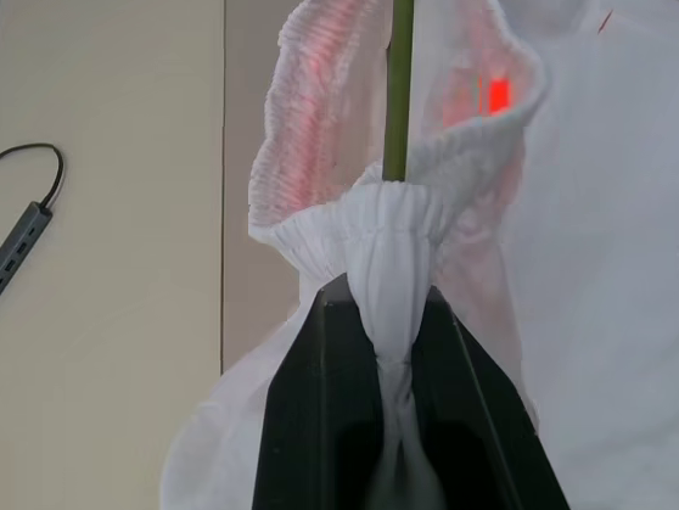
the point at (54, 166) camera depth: 46.8 centimeters
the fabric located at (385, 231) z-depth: 7.3 centimeters
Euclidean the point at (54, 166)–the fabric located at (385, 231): 49.9 centimeters
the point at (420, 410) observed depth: 6.4 centimeters
